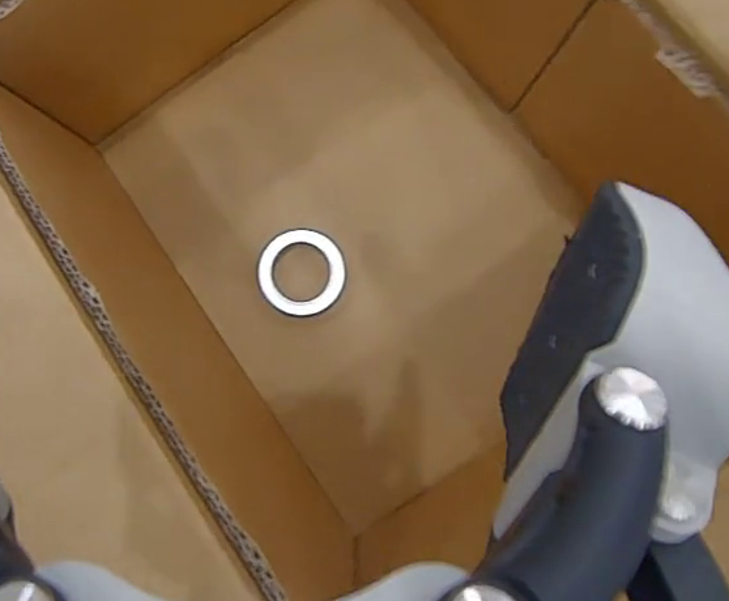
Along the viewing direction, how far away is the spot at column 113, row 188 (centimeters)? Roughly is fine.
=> 35 cm
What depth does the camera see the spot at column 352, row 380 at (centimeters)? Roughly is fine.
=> 38 cm
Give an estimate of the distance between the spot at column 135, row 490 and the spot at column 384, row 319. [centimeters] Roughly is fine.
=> 19 cm
